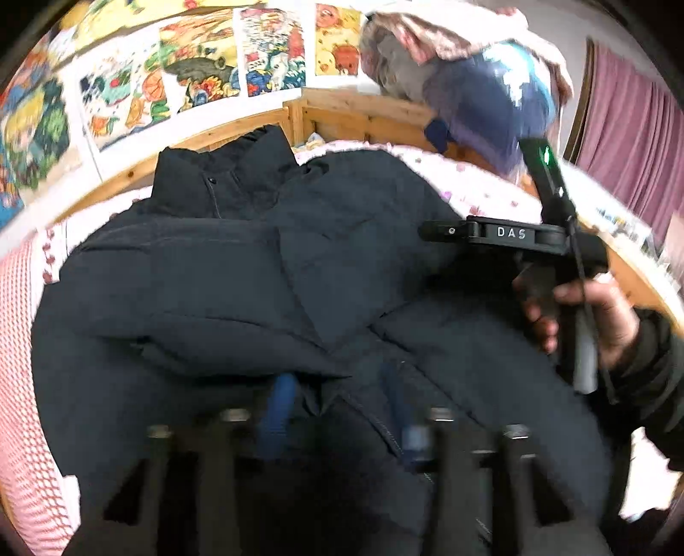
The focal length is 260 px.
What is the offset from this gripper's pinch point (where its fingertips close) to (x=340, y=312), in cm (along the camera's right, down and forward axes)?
(0.2, -2.4, 6.4)

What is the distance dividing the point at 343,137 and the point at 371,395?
840 millimetres

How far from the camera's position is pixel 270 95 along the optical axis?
72.6cm

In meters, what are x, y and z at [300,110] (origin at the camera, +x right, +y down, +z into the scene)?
(-0.138, -0.674, 0.773)

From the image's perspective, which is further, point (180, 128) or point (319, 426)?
point (180, 128)

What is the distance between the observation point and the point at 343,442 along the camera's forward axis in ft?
0.484

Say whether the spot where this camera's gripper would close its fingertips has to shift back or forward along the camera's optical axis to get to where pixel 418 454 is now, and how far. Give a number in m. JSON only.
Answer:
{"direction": "back", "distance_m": 0.067}

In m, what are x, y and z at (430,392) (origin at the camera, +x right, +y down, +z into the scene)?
(0.068, 0.070, 0.176)

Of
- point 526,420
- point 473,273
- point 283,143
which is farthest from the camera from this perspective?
point 283,143

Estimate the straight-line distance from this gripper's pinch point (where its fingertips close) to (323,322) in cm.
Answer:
6.0

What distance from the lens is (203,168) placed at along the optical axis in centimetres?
29.0

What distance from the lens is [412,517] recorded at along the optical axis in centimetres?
10.5

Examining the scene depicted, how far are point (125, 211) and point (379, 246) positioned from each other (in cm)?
32.0

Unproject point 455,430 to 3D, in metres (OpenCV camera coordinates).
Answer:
(0.036, 0.041, 0.068)

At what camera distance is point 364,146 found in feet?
1.667

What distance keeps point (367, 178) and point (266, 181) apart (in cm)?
14.0

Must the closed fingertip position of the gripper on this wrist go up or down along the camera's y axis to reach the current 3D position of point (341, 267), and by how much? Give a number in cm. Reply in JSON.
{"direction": "up", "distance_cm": 5.9}

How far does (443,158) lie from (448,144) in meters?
0.071

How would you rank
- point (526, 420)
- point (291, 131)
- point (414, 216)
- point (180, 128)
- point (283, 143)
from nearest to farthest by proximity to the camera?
point (526, 420) < point (414, 216) < point (283, 143) < point (180, 128) < point (291, 131)

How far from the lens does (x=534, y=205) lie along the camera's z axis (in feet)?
1.031

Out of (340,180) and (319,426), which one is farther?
(340,180)

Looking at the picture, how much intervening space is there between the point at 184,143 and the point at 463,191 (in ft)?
2.535

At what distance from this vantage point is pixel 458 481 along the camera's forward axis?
4.8cm

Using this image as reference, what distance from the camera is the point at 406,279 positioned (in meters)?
0.236

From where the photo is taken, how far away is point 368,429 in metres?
0.153

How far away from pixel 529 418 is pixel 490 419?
1.29 inches

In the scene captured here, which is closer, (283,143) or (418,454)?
(418,454)
